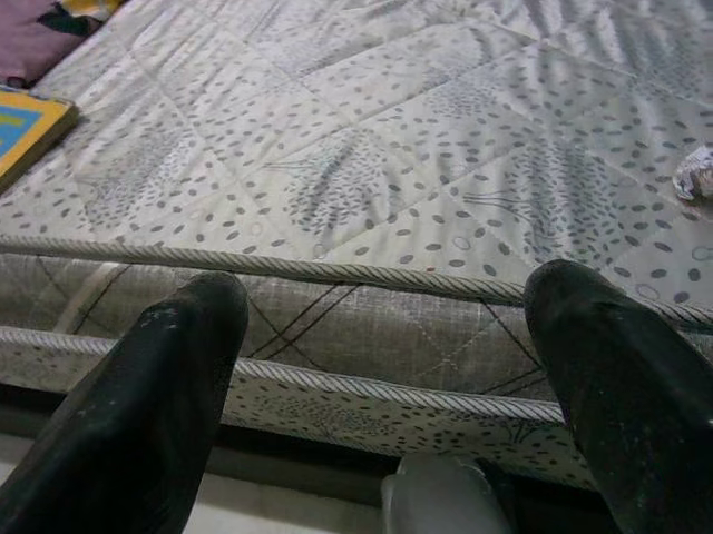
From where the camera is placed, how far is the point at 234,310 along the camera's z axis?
9.3 centimetres

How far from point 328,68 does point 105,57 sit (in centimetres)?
25.7

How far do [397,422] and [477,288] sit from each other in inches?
4.45

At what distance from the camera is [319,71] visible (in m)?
0.402

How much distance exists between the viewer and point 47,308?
0.309m

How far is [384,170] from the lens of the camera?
305mm

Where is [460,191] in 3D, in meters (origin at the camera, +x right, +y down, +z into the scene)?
(0.064, -0.048, 0.283)

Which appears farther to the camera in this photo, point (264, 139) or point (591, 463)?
point (264, 139)

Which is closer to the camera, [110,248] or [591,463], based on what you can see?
[591,463]

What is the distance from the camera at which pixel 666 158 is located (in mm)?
280

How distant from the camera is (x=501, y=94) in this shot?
1.133 feet

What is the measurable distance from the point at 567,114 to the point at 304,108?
7.81 inches

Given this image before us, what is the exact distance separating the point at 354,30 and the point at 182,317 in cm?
44.6

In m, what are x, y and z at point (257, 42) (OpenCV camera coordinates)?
(-0.102, -0.228, 0.455)

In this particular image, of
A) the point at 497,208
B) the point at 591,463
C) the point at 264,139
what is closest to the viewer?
the point at 591,463

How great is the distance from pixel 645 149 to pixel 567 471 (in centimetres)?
22.3

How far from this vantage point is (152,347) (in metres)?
0.064

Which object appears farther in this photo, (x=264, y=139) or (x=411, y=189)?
(x=264, y=139)

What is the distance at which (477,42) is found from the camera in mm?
401

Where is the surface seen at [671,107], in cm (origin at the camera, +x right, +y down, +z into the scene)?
(21.7, -11.2, 31.1)

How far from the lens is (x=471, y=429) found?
10.98 inches

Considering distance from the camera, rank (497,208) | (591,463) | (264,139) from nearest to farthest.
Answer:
(591,463) < (497,208) < (264,139)

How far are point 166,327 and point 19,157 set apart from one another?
385 mm
